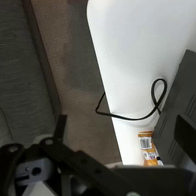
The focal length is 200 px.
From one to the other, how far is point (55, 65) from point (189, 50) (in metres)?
0.966

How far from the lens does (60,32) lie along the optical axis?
1.228 metres

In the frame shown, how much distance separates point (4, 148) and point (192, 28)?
1.578ft

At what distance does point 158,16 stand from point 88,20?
0.523 feet

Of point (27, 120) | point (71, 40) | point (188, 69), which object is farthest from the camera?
point (71, 40)

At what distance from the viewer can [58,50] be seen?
4.128 feet

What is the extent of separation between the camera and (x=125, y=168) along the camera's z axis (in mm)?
98

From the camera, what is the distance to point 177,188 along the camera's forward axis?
0.085m

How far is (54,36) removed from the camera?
123.8cm

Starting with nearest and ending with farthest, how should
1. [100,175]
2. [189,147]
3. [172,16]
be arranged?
1. [100,175]
2. [189,147]
3. [172,16]

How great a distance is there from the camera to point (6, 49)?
822mm

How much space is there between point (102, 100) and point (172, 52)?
86.2 cm

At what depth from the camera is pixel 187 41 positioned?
0.472 metres

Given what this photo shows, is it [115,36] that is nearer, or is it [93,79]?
[115,36]

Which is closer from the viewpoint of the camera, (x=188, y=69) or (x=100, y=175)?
(x=100, y=175)

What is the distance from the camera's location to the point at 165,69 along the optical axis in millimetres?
491

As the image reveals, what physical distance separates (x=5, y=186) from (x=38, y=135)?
34.48 inches

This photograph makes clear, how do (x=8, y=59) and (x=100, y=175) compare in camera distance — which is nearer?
(x=100, y=175)

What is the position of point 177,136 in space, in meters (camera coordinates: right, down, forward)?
(0.062, 0.030, 0.162)

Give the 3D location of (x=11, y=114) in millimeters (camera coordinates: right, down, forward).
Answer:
(-397, 75, 889)

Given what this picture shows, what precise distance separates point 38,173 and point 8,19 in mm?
862

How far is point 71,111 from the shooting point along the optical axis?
1371 millimetres

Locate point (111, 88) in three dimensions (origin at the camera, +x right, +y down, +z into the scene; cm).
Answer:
(3.4, -2.5, 51.4)
